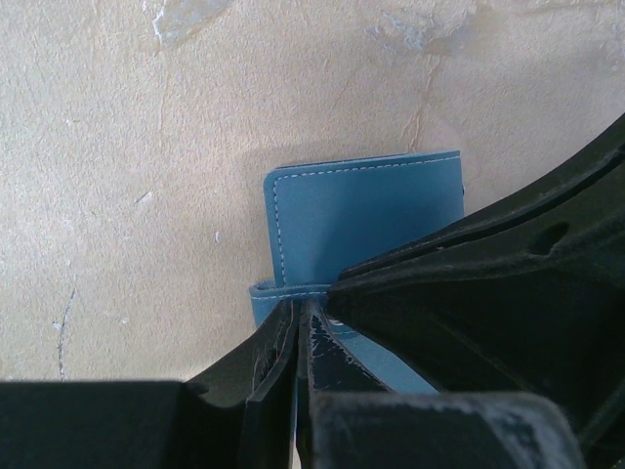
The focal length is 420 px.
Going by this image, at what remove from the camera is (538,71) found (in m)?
0.174

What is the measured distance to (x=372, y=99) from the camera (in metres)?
0.160

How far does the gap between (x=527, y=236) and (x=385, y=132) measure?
8.7 cm

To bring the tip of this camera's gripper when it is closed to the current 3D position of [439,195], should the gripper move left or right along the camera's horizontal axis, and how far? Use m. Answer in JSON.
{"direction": "right", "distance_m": 0.051}

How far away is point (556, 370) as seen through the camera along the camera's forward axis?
0.316 feet

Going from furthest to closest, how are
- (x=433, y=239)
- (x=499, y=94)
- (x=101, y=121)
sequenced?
(x=499, y=94)
(x=101, y=121)
(x=433, y=239)

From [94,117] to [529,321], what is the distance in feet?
0.470

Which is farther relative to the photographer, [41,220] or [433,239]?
[41,220]

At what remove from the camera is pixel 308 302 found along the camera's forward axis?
139mm

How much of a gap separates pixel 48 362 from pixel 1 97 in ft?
0.297

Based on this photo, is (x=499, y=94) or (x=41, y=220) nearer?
(x=41, y=220)

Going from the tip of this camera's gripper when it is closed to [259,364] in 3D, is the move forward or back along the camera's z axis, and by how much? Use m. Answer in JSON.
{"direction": "back", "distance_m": 0.062}

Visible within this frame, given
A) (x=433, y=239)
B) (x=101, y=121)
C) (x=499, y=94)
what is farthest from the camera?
(x=499, y=94)

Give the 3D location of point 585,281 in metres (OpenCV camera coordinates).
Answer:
(0.054, 0.009, 0.081)

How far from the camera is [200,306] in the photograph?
159 mm

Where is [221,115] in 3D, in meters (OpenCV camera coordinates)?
(-0.032, -0.042, 0.149)

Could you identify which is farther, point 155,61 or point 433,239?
point 155,61

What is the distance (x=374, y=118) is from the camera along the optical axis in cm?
16.1

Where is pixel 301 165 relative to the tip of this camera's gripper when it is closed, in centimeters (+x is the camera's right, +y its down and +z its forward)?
(0.0, -5.2, 1.0)

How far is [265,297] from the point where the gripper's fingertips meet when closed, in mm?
13

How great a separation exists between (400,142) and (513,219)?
0.075 meters

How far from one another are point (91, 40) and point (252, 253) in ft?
0.289

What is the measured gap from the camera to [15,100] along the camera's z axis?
134mm

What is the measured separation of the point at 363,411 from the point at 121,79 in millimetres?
143

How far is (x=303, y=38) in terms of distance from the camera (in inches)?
5.92

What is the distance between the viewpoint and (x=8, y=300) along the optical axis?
144mm

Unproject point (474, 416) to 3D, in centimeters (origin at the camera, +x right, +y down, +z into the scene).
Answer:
(1.2, 1.4, 3.1)
